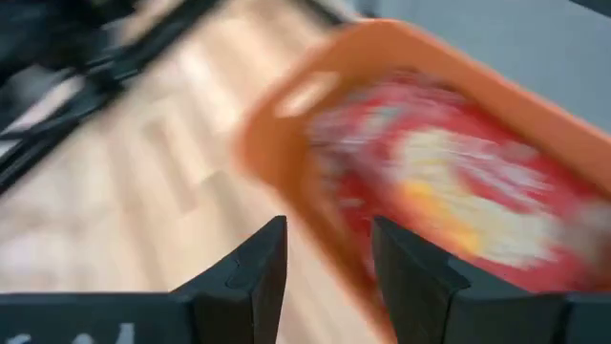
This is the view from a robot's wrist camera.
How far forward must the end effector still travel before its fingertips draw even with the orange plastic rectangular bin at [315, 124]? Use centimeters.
19.7
